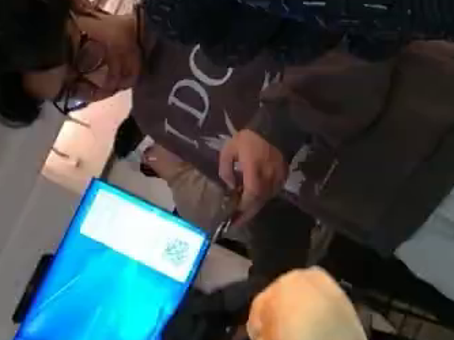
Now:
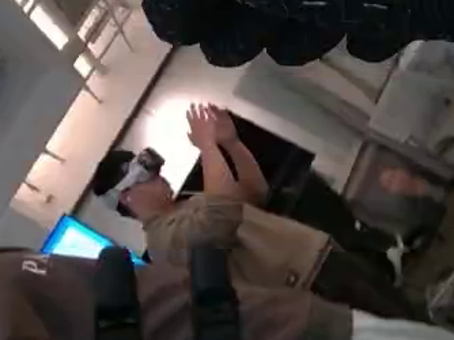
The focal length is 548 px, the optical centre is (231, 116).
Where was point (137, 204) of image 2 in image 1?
[160, 162]
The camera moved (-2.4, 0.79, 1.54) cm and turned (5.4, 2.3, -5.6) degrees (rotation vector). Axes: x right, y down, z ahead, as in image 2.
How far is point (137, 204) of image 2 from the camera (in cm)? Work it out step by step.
In image 1: (160, 162)
Lens distortion: small
With the camera's turn undone = (160, 162) rotated by (-5.4, -2.3, 5.6) degrees = (130, 207)
Parallax in x = 130 - 137 = -7 px, too small to triangulate
Depth by eye ≈ 148.6 cm
